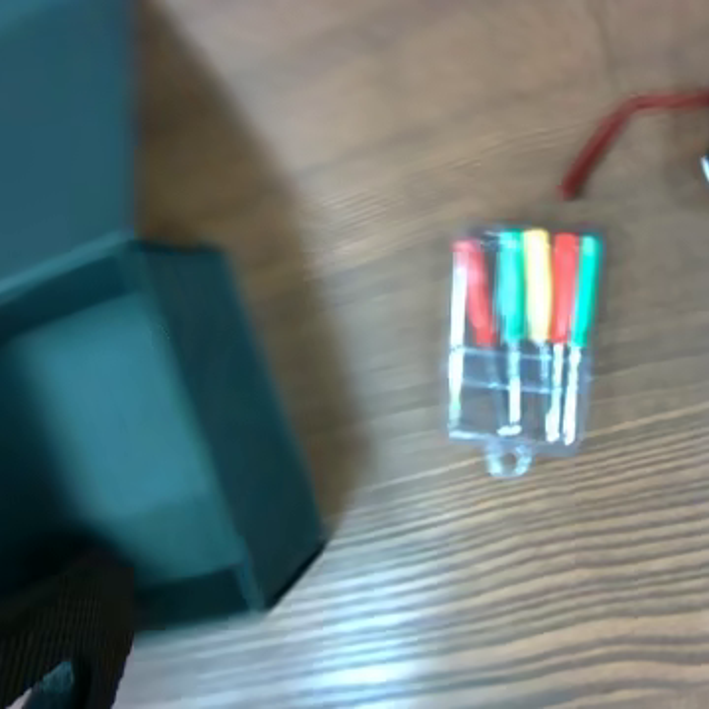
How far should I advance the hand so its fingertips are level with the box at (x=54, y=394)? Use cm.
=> 26.8 centimeters ahead.
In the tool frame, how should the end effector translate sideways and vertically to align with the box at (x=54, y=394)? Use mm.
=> It's 239 millimeters to the left and 113 millimeters down.
